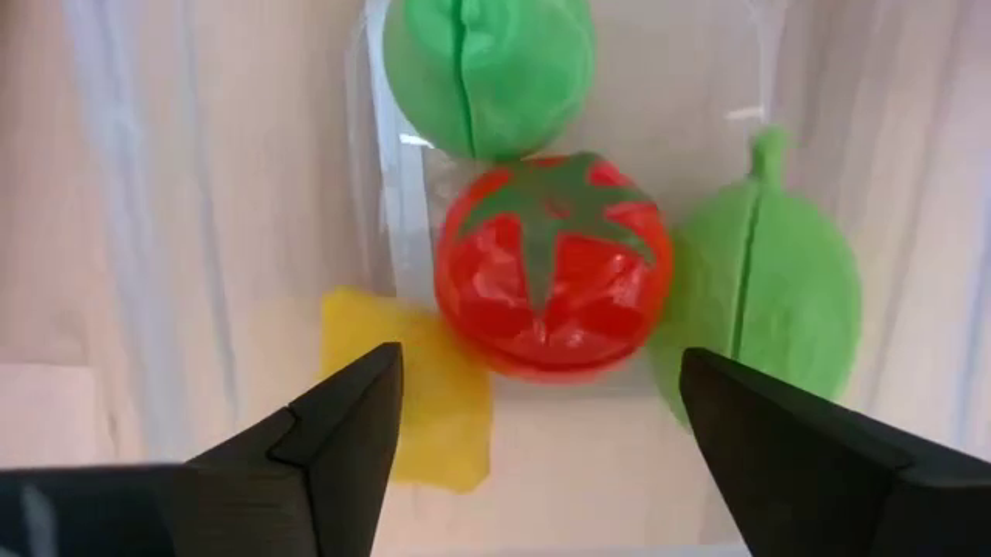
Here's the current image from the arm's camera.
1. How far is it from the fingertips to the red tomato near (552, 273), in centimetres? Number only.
2.9
